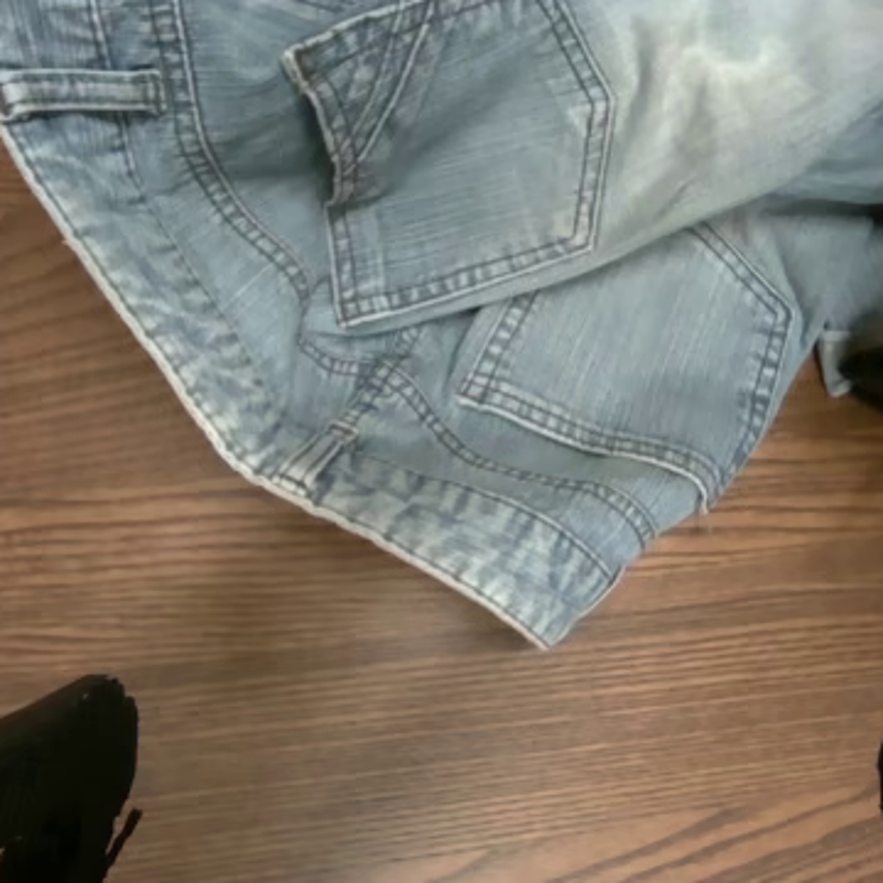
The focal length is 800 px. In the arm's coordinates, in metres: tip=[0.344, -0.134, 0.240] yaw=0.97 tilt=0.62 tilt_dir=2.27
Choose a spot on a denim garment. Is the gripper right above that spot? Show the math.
Denim garment: pixel (481, 234)
Spot straight below the gripper: (404, 600)
Offset right in the picture ~ 0.026 m
Offset up in the picture ~ 0.148 m
Picture right, in the arm's axes = (cos(yaw), sin(yaw)) = (cos(0.97), sin(0.97)) = (0.565, 0.825)
Picture up, in the arm's axes = (-sin(yaw), cos(yaw)) = (-0.825, 0.565)
Move = offset right * picture right + offset up * picture up = 0.026 * (0.565, 0.825) + 0.148 * (-0.825, 0.565) = (-0.107, 0.105) m
New position = tip + move = (0.344, -0.134) + (-0.107, 0.105) = (0.237, -0.029) m
Length of the move = sqrt((-0.107)**2 + 0.105**2) = 0.150 m
Lined up (within 0.02 m)? 0.150 >= 0.02, so no
